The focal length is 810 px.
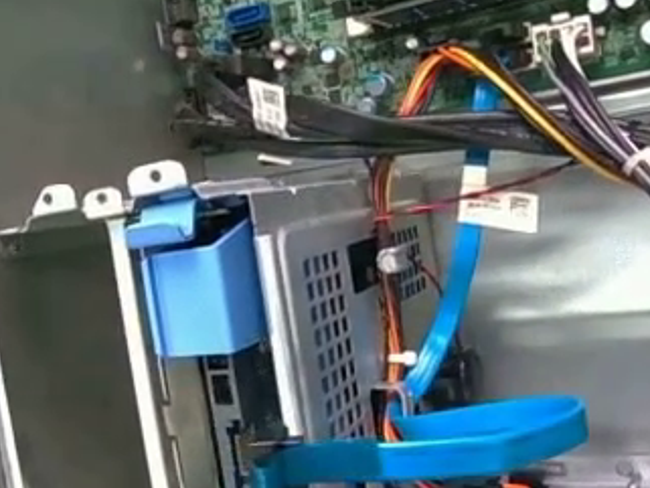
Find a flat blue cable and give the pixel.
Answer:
(436, 434)

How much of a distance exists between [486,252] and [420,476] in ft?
0.601

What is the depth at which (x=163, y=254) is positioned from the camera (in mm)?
197

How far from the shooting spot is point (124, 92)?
0.308 metres

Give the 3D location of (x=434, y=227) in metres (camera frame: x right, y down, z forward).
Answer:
(0.044, -0.007, 0.332)

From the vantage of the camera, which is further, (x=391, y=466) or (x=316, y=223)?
(x=316, y=223)

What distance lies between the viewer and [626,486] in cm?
30.8

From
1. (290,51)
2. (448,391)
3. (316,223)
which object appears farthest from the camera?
(290,51)

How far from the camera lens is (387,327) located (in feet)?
0.868

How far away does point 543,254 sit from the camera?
1.047 feet

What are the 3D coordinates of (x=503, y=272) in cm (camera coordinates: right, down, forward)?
(7.0, 1.1, 32.6)

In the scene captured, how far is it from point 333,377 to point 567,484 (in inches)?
5.50

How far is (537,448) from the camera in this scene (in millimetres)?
162

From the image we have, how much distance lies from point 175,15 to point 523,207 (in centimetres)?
17.5

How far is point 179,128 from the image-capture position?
320 millimetres

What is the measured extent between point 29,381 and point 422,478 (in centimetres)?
13.5

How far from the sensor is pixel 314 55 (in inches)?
12.83

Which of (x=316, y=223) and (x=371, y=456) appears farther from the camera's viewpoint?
(x=316, y=223)
